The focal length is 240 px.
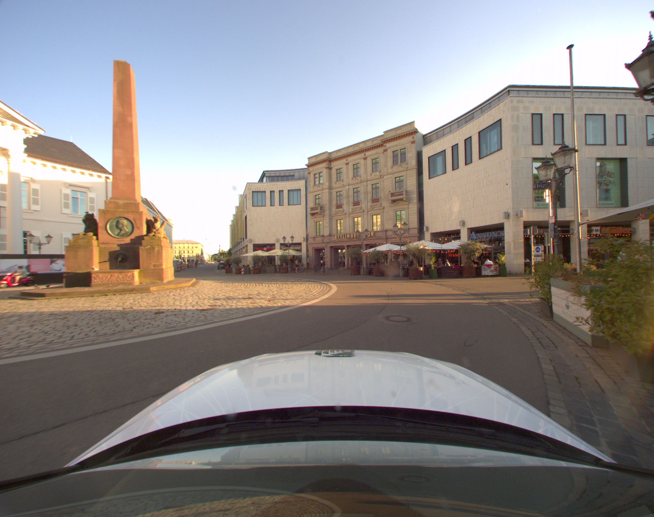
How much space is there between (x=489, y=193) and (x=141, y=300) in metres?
25.1

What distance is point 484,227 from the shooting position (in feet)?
80.5

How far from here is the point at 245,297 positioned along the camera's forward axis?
9.32 meters

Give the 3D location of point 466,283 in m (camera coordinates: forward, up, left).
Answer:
(13.78, -1.45, -7.62)

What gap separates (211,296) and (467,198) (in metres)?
23.6

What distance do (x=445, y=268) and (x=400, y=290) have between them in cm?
860

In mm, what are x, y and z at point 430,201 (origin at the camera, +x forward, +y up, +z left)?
(27378, 6092, -11069)

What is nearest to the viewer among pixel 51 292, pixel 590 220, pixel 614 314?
pixel 614 314

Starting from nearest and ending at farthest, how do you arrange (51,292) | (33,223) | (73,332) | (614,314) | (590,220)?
1. (614,314)
2. (73,332)
3. (590,220)
4. (51,292)
5. (33,223)

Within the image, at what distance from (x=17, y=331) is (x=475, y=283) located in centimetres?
1685

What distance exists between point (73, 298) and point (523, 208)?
2736 centimetres

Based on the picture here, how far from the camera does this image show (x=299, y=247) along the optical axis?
39.2m

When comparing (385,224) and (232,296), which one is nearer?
(232,296)

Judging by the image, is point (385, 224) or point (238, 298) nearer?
point (238, 298)

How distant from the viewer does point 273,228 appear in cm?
3967

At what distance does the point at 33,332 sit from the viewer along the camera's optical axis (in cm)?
504

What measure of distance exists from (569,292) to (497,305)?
3.48 metres

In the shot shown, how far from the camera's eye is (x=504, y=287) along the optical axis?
11567 mm

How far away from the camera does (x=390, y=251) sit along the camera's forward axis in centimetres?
2639

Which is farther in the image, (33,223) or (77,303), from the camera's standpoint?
(33,223)

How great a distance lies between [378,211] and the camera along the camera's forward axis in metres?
31.8

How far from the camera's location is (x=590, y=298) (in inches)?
139

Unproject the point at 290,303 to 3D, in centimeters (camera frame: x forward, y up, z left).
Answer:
(812, -153, 137)
